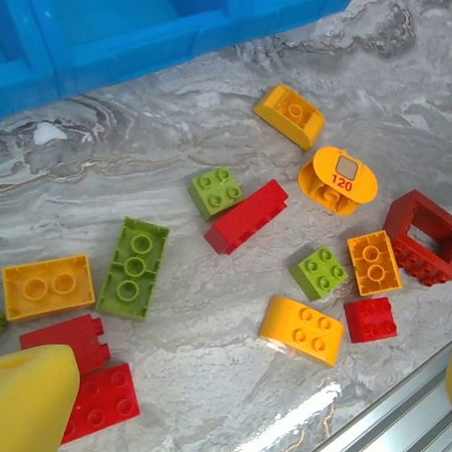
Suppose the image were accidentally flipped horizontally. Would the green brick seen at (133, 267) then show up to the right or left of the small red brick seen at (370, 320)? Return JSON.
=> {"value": "right"}
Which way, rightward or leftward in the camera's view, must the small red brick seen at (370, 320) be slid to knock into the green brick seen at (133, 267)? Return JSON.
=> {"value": "leftward"}
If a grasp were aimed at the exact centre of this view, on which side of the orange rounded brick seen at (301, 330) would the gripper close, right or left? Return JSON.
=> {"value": "left"}
